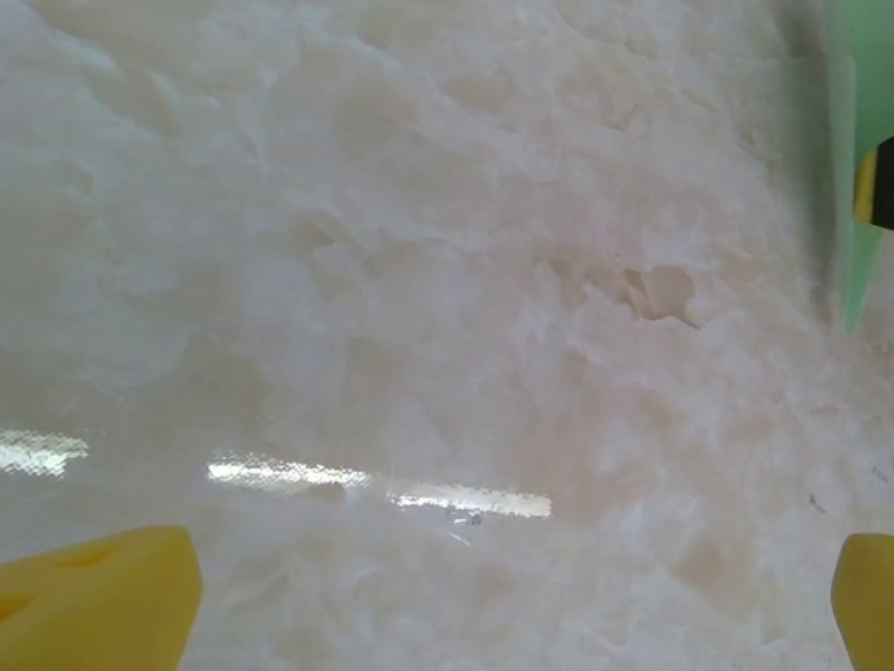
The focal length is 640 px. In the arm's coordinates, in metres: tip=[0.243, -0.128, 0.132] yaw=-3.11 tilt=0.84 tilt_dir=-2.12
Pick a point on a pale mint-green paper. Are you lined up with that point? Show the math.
Pale mint-green paper: pixel (883, 77)
Where the gripper would land, going straight down: (308, 511)
Offset right in the picture ≈ 0.227 m
Offset up in the picture ≈ 0.189 m
Picture right, in the arm's axes = (cos(yaw), sin(yaw)) = (cos(-3.11), sin(-3.11)) = (-1.000, -0.032)
Picture up, in the arm's axes = (-sin(yaw), cos(yaw)) = (0.032, -1.000)
Move = offset right · picture right + offset up · picture up = 0.227 · (-1.000, -0.032) + 0.189 · (0.032, -1.000) = (-0.221, -0.196) m
Goal = tip + move = (0.243, -0.128) + (-0.221, -0.196) = (0.022, -0.324) m
Length of the move = √((-0.221)² + (-0.196)²) = 0.295 m
Lined up (within 0.02 m)? 0.295 ≥ 0.02, so no
